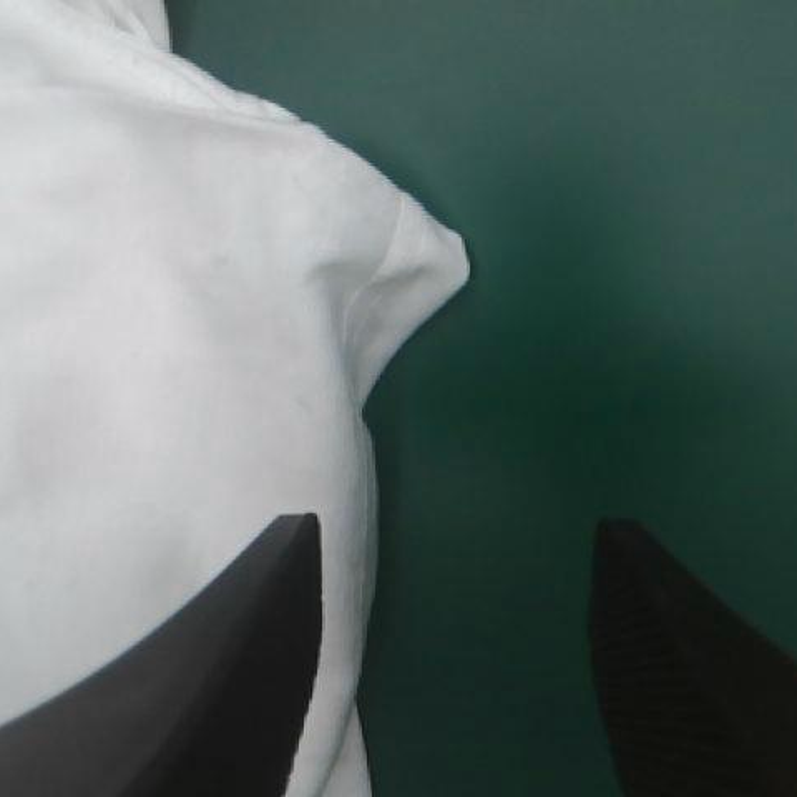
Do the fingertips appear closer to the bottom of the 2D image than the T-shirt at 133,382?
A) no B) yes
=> B
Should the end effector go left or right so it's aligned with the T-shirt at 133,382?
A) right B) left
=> B
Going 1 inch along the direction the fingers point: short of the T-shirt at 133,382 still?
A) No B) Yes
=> B
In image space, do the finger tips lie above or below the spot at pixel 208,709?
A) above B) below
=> A
